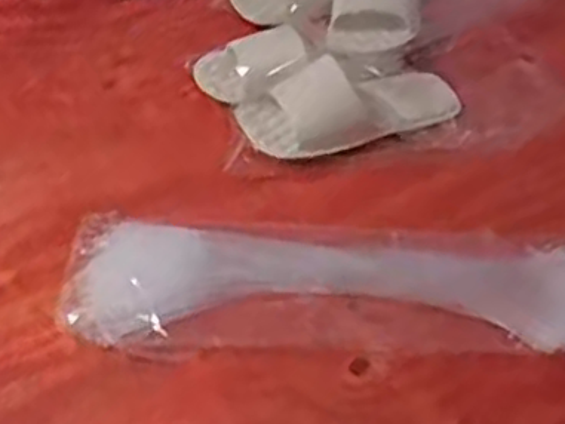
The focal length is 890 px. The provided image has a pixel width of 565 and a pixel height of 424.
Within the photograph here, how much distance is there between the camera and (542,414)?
0.658 m

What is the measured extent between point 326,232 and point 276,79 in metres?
0.195

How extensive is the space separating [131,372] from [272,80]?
352 mm

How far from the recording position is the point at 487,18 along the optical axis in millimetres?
1233

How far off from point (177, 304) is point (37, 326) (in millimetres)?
114

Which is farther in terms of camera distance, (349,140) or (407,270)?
(349,140)

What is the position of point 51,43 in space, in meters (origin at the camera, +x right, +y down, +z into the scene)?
(-0.266, -0.193, 1.005)

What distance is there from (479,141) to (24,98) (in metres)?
0.480

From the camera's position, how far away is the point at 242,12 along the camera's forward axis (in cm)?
104.8

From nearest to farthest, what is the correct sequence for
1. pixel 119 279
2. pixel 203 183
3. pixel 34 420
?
pixel 34 420 < pixel 119 279 < pixel 203 183

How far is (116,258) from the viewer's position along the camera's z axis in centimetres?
73.3

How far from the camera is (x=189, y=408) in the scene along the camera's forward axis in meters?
0.651

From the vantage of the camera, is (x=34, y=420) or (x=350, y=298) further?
(x=350, y=298)

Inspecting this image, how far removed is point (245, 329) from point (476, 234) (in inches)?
9.10

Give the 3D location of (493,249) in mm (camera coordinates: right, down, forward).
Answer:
(182, 32, 770)

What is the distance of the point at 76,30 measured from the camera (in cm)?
101.8

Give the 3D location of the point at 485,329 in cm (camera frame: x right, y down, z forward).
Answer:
(16.0, 9.3, 70.6)

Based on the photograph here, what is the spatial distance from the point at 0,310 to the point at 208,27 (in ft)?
1.445

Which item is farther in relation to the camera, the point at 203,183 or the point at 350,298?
the point at 203,183

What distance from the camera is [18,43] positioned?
3.315 feet

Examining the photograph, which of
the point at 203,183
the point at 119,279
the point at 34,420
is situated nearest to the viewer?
the point at 34,420

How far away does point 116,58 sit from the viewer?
0.985 metres

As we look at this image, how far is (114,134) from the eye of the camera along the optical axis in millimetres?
891
